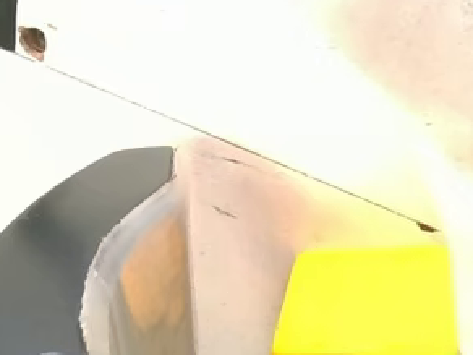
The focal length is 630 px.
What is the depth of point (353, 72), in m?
0.145
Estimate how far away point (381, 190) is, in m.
0.158
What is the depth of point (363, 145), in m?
0.153
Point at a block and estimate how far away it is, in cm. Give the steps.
Location: (366, 334)
Endpoints: (274, 345), (455, 334)
Size in the image = sqrt((455 - 274)^2 + (345 - 334)^2) = 181 px
Physical size: about 3.9 cm
Depth = focal length * physical size / size in the image = 630 * 3.9 / 181 = 13.6 cm
